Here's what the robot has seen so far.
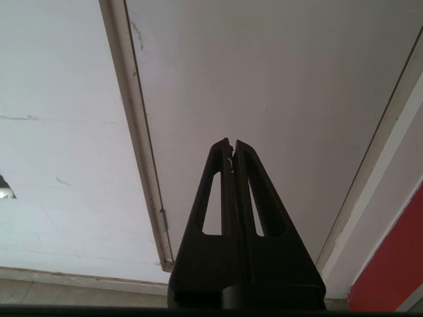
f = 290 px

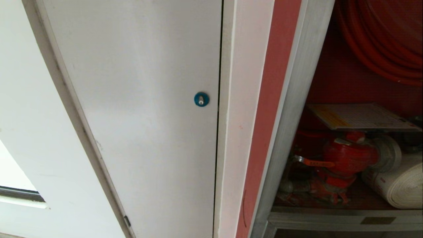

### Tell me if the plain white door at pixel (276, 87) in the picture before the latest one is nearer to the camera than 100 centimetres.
yep

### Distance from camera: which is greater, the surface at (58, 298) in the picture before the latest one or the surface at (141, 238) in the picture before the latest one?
surface at (58, 298) in the picture before the latest one

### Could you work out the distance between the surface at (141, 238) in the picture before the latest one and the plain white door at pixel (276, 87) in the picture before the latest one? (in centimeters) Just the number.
63.5

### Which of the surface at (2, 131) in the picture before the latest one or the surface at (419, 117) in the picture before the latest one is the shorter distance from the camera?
surface at (419, 117) in the picture before the latest one

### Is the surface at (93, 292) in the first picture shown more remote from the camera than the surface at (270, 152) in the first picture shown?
yep

